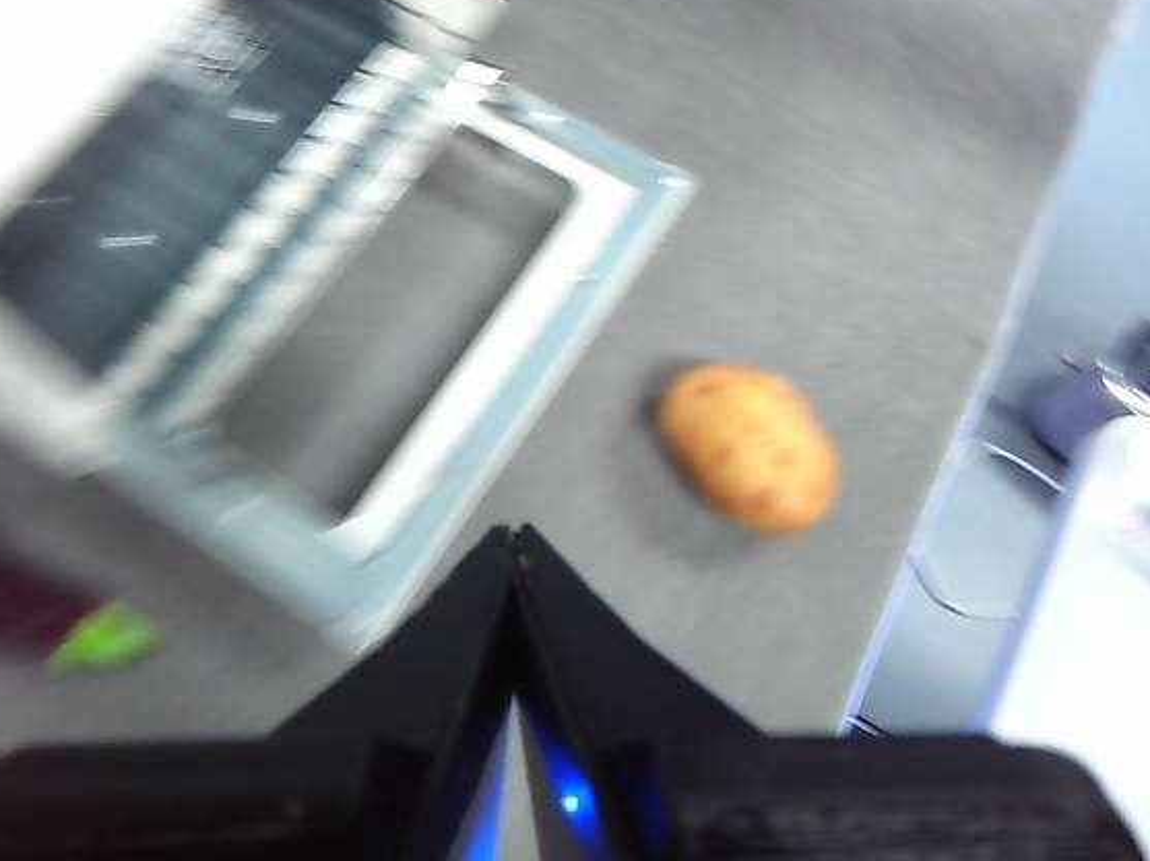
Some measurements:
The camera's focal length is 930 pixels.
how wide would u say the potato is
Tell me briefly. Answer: roughly 6.7 centimeters
